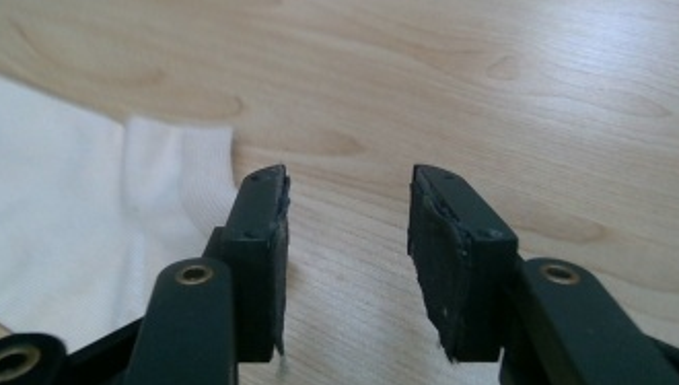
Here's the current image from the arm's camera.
**Question:** What's the z-distance of pixel (9,46) from the camera? (in centimeters) Answer in JSON.
**Answer:** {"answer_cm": 19.2}

**Question:** Measure pixel (387,155) to pixel (73,235), straight line. (in centimeters) Answer in JSON.
**Answer:** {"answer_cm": 11.1}

**Question:** Now find how far pixel (101,52) is from pixel (31,272). (in centimeters) Answer in JSON.
**Answer:** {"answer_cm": 10.0}

